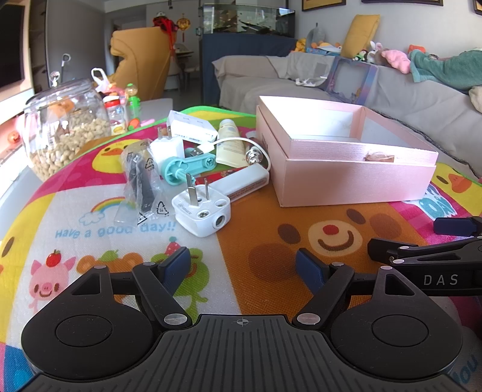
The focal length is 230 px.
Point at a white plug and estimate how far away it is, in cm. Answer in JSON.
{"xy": [201, 208], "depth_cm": 17.6}
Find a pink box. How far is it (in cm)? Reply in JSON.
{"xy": [346, 178], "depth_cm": 20.0}
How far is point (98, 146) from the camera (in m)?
0.341
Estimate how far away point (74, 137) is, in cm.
44.0
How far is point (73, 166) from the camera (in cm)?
27.9
